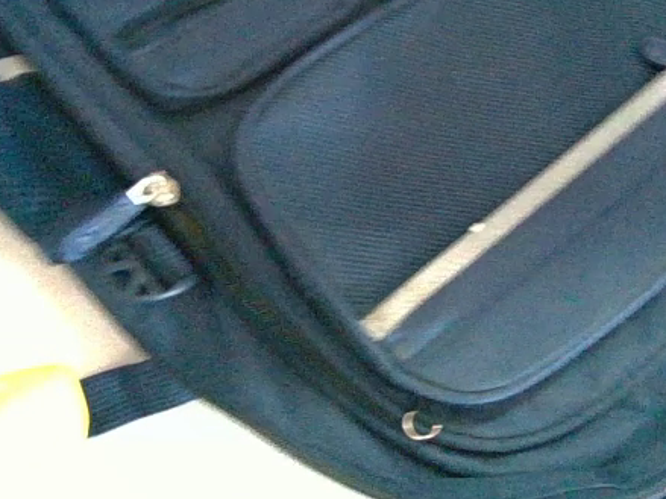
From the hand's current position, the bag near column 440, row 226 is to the right.
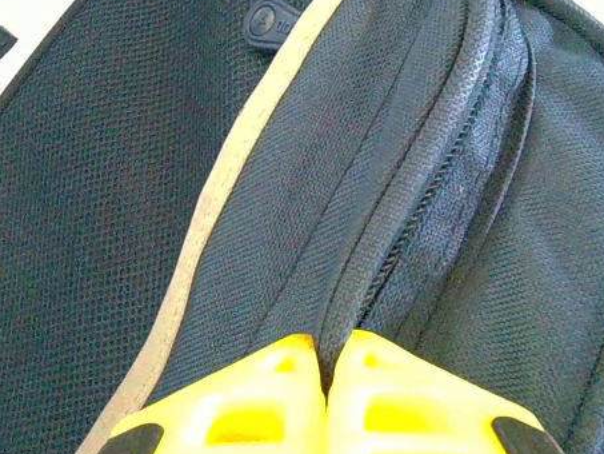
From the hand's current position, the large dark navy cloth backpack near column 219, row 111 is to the left.
